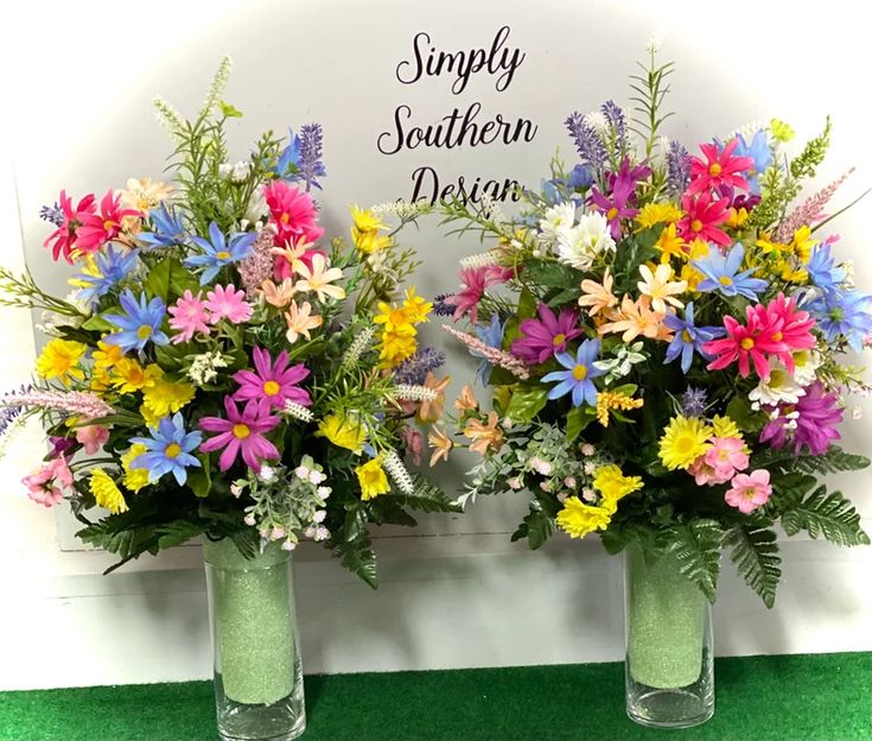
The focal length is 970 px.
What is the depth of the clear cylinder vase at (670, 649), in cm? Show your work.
Opposite edges: (665, 555), (666, 728)
True span ≈ 22.0 cm
Apparent span = √((666 − 665)² + (728 − 555)²) = 173 px
Distance from the camera = focal length × true span / apparent span = 970 × 22.0 / 173 = 123.4 cm
